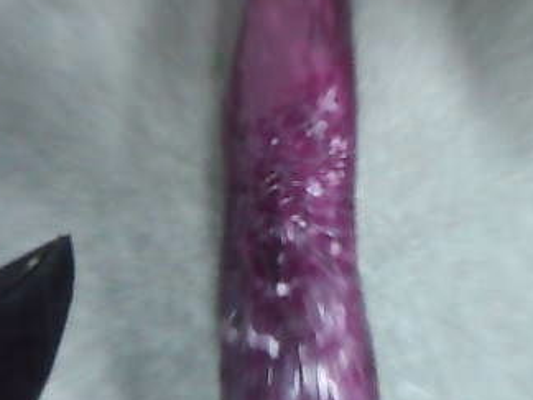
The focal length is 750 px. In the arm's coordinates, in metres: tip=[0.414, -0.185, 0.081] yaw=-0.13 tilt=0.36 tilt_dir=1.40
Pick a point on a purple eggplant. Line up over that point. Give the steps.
Purple eggplant: pixel (300, 381)
Spot straight below the gripper: (326, 229)
Gap right in the picture: about -0.006 m
Gap up in the picture: about -0.032 m
Picture right, in the arm's axes = (cos(yaw), sin(yaw)) = (cos(-0.13), sin(-0.13)) = (0.992, -0.130)
Picture up, in the arm's axes = (-sin(yaw), cos(yaw)) = (0.130, 0.992)
Move = gap right * picture right + gap up * picture up = -0.006 * (0.992, -0.130) + (-0.032) * (0.130, 0.992) = (-0.010, -0.031) m
New position = tip + move = (0.414, -0.185) + (-0.010, -0.031) = (0.404, -0.216) m
Length of the move = sqrt((-0.010)^2 + (-0.031)^2) = 0.033 m
Lined up already (within 0.02 m)? 0.033 >= 0.02, so no
